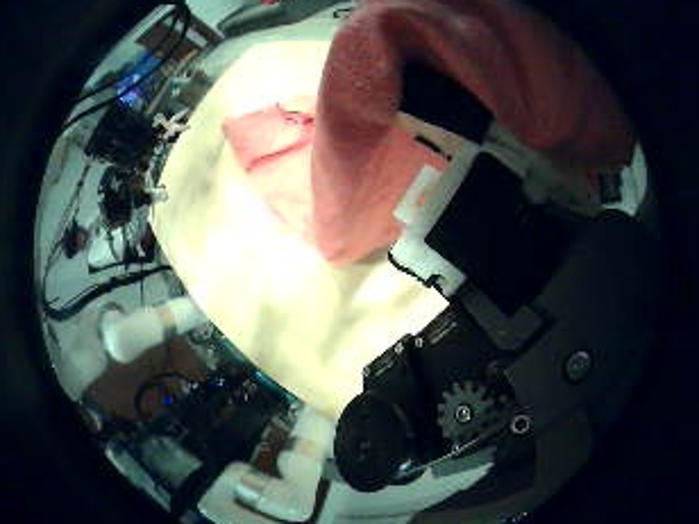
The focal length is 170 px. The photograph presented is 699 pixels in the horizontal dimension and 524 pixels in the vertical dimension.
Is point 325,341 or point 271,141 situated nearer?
point 271,141

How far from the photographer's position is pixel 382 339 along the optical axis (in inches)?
11.01

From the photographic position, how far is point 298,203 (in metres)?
0.26

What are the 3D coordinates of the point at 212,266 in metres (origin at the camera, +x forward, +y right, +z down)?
(0.327, -0.316, 0.014)

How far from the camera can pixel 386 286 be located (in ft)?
0.88

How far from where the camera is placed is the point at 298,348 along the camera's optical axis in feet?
1.02

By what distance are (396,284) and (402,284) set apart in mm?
11

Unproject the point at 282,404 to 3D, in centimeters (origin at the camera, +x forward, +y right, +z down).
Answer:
(39.3, -19.4, 42.4)

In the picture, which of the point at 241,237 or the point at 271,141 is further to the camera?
the point at 241,237

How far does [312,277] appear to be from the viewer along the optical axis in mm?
288

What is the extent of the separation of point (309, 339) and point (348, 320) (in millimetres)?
86

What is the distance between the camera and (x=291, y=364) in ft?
1.04

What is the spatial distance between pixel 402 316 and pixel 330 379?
0.20 metres

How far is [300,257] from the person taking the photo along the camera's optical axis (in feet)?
0.94

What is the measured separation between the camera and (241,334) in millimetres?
333

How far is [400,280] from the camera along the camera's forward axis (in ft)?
0.86

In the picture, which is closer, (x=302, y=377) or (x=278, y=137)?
(x=278, y=137)

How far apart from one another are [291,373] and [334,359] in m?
0.11

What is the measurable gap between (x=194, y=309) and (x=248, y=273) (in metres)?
0.25

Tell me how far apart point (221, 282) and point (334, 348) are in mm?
284

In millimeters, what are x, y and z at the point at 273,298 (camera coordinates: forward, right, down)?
(305, -144, 70)
